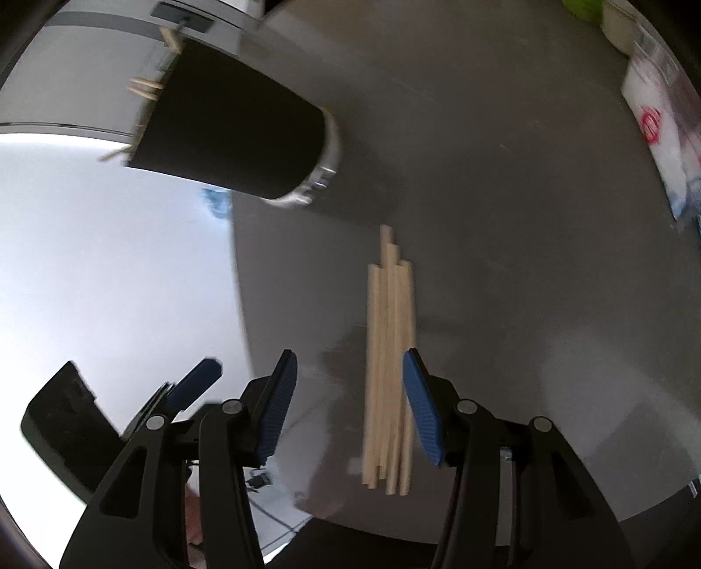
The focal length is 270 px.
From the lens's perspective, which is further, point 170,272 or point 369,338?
point 170,272

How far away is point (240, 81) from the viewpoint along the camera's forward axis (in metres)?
0.13

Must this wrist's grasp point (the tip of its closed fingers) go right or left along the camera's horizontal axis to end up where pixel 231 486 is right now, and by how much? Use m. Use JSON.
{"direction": "left", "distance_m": 0.028}

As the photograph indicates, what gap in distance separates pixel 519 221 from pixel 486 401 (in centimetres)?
11.8

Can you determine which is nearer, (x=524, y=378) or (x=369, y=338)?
(x=524, y=378)

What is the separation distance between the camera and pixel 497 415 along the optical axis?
5.75 inches

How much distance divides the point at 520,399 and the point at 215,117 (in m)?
0.27

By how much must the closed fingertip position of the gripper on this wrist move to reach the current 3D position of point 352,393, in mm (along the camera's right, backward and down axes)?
(3, -83, 49)

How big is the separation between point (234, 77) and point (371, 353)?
22.6 centimetres

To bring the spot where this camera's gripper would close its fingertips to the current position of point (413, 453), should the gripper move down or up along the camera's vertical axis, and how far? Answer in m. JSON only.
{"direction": "down", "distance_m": 0.092}

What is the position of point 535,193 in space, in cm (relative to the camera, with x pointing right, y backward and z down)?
(11.9, -13.1, -6.1)

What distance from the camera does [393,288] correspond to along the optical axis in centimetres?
18.8

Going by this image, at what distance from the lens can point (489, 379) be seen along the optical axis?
0.15 meters

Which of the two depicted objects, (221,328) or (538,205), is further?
(221,328)

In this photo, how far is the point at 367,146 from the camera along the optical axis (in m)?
0.20

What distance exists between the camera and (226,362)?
132.7 centimetres

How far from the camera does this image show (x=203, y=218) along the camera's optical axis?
137.5cm

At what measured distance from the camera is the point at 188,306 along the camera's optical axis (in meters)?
1.22

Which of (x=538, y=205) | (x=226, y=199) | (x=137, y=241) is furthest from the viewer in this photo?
(x=226, y=199)

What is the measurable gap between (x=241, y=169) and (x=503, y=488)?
31.6 cm

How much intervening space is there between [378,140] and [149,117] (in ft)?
0.57

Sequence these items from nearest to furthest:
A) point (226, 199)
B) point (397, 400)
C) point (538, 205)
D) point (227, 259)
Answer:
1. point (538, 205)
2. point (397, 400)
3. point (226, 199)
4. point (227, 259)

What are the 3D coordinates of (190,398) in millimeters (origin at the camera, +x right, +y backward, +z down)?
(-119, -167, 82)

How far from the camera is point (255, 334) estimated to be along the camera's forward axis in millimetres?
287

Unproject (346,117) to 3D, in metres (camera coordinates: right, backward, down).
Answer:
(-0.001, -0.214, -0.162)

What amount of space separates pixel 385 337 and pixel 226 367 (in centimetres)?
137.0

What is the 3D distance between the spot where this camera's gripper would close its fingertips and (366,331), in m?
0.08
